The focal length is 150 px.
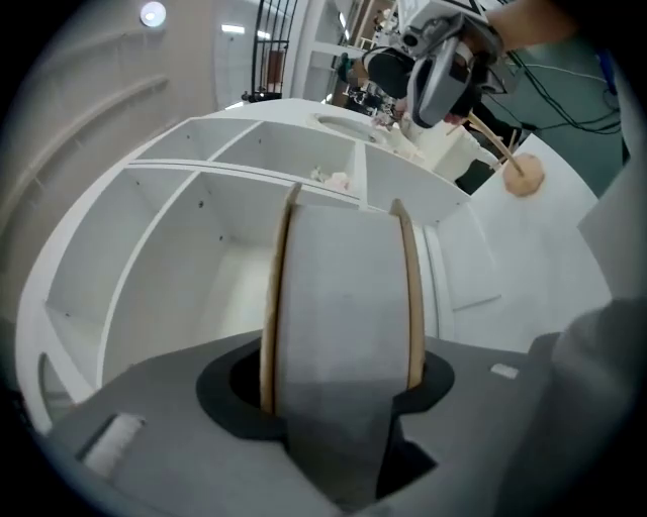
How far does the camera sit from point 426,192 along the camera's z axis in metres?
0.496

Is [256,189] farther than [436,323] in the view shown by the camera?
No

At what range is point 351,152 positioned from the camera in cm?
40.3

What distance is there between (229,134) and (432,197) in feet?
2.513

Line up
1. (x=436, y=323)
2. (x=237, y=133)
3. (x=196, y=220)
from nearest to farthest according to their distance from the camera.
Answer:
(x=196, y=220) < (x=237, y=133) < (x=436, y=323)

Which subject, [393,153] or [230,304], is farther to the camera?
[393,153]

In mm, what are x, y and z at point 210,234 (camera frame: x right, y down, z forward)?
(-260, -51, 298)

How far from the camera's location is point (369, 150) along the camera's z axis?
40.7cm

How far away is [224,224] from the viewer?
344 millimetres

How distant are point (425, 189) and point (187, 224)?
2.321ft

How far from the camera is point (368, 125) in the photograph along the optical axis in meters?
1.115

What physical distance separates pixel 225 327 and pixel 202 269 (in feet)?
0.484

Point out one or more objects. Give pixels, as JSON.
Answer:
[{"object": "book", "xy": [344, 304]}]

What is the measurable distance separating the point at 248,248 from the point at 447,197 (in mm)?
744

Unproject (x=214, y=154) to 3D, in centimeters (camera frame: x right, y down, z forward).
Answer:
(-22.1, -20.6, 23.2)

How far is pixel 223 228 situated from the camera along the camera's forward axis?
1.137ft

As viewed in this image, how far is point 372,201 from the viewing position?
57.8 cm

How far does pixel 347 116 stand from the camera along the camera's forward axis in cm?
108.9
